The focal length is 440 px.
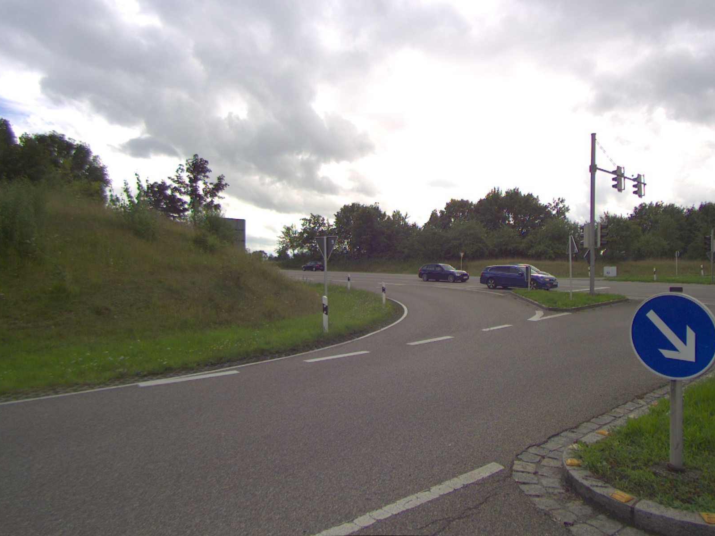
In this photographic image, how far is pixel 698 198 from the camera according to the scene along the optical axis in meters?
69.6

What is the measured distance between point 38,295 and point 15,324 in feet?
3.68

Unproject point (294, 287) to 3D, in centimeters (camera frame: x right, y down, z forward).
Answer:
(-318, 96, 2270)

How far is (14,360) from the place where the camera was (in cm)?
834

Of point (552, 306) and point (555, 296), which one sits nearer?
point (552, 306)

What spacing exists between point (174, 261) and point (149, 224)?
257 cm

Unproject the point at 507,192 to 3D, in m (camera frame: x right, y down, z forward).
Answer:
(25.50, -12.33, 73.26)

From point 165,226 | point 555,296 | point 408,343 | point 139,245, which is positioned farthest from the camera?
point 165,226

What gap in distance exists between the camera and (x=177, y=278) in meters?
14.7

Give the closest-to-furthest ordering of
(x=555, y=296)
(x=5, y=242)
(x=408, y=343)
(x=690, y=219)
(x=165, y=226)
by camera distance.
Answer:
1. (x=408, y=343)
2. (x=5, y=242)
3. (x=555, y=296)
4. (x=165, y=226)
5. (x=690, y=219)

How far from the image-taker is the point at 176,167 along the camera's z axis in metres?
32.2

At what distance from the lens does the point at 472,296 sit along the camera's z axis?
21196 millimetres

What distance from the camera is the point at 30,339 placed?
31.6 ft

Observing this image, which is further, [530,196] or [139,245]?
[530,196]

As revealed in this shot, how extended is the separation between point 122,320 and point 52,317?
1.43m

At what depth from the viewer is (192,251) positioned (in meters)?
17.4

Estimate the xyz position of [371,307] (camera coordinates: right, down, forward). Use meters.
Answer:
(0.54, 1.47, 17.02)

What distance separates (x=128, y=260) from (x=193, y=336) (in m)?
5.07

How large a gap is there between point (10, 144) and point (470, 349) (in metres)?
24.4

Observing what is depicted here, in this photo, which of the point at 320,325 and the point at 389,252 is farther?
the point at 389,252

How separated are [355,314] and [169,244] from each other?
24.9ft

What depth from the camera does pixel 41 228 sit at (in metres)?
13.0

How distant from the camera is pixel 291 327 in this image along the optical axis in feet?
40.1
